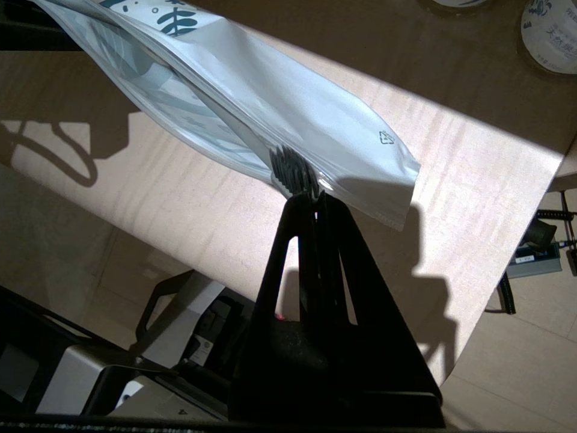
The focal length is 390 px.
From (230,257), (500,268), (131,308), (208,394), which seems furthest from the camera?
(131,308)

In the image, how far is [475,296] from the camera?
28.8cm

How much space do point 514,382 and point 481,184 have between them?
3.302ft

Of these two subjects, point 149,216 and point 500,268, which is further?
point 149,216

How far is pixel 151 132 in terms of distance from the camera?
0.343 meters

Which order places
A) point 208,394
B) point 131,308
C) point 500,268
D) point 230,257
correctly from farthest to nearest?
point 131,308 > point 208,394 > point 230,257 > point 500,268

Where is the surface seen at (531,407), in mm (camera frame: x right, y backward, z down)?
(649, -1042, 511)

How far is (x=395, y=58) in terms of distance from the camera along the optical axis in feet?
1.004

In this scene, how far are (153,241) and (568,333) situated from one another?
3.671ft

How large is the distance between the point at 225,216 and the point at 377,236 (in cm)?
12.6

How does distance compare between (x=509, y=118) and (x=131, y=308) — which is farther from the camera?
(x=131, y=308)

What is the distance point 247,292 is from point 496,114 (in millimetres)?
240

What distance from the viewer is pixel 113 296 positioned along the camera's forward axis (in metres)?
1.239

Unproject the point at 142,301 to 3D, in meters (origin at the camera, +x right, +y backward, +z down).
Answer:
(-0.464, -1.218, 0.269)

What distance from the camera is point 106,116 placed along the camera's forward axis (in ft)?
1.149

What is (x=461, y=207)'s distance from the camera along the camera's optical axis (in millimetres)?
293

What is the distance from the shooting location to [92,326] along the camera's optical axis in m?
1.251

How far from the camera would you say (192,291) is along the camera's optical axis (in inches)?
35.47

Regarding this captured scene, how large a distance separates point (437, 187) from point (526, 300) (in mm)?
940

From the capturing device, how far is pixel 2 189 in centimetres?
134.0

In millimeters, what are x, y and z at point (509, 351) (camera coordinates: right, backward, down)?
(596, -1052, 364)

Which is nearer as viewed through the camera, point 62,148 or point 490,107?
point 490,107

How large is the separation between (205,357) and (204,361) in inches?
0.42
